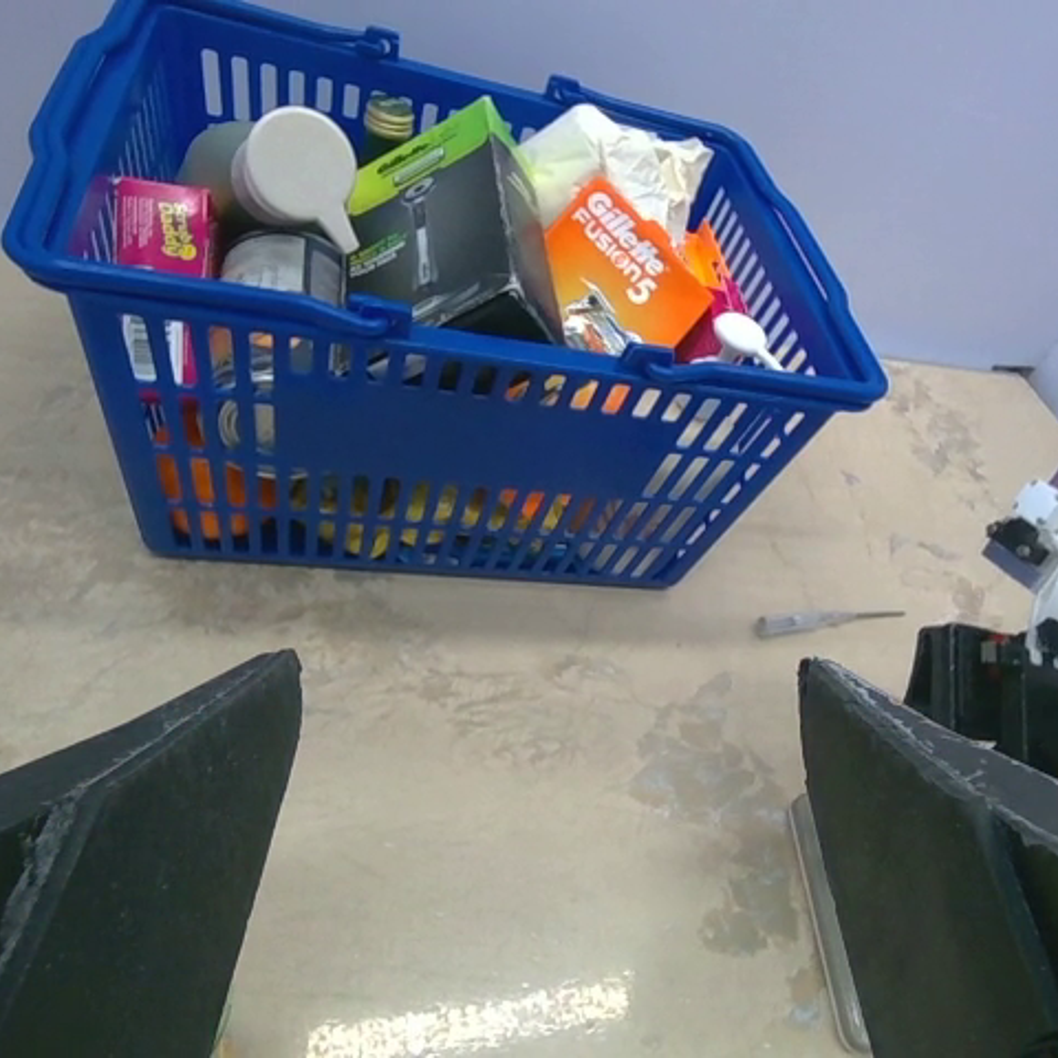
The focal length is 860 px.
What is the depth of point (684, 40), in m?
0.619
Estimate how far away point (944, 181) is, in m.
0.770
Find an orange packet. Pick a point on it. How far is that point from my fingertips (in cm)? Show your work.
Where the fingertips would meet: pixel (546, 678), depth: about 14.8 cm
Orange packet: pixel (602, 243), depth: about 49.1 cm
Forward = object depth - fingertip depth = 49.1 - 14.8 = 34.3 cm
Right of the fingertips: about 1.3 cm
Down from the fingertips: about -19.2 cm
Distance = sqrt(forward^2 + right^2 + down^2) = sqrt(34.3^2 + 1.3^2 + (-19.2)^2) = 39.3 cm
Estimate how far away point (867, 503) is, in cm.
71.9
